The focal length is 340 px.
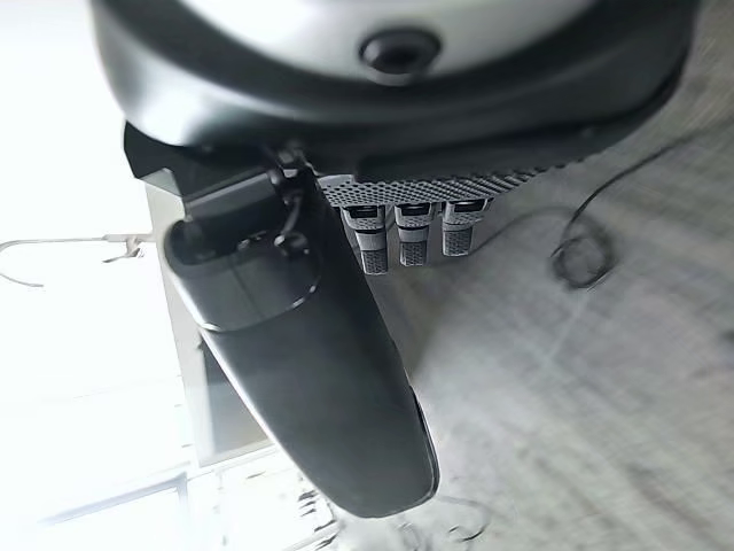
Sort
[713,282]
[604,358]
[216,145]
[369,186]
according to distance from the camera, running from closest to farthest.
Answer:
1. [216,145]
2. [369,186]
3. [713,282]
4. [604,358]

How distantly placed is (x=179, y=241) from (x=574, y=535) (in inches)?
42.17

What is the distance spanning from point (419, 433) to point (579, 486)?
3.020ft

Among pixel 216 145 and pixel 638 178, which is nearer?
pixel 216 145

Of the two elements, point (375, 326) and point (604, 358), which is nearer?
point (375, 326)

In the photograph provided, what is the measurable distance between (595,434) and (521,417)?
0.615ft

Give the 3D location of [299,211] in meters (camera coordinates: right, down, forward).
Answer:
(-0.011, -0.012, 0.056)

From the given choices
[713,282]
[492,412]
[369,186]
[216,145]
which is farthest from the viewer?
[492,412]

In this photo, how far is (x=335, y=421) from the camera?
6.7 centimetres

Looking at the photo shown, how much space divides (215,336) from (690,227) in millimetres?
702

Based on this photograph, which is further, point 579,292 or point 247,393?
point 579,292

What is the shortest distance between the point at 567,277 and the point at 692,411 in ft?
0.965

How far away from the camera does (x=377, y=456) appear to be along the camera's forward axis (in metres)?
0.072

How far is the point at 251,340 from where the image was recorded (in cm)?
6.0

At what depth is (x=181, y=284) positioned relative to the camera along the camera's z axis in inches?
2.19

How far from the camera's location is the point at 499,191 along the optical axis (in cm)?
8.7

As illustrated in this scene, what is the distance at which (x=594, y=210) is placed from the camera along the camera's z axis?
63.8 cm

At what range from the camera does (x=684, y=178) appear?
517 mm

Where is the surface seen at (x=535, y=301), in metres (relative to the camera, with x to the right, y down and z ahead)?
(0.382, 0.029, 0.783)

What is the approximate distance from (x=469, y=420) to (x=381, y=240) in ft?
3.413

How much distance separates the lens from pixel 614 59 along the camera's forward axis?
43 millimetres

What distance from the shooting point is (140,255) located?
3.192 feet

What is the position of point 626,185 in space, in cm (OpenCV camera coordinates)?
(44.2, -17.6, 58.6)
